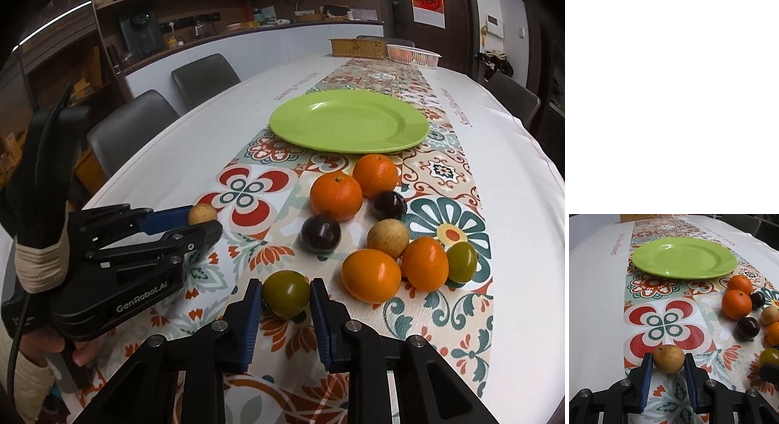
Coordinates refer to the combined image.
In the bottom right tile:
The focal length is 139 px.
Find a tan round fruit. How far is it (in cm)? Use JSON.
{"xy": [668, 359], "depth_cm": 10.8}
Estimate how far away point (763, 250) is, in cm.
37.1
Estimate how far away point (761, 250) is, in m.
0.369
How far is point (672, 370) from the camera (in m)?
0.111
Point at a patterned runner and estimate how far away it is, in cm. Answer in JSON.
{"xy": [670, 326], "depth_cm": 16.2}
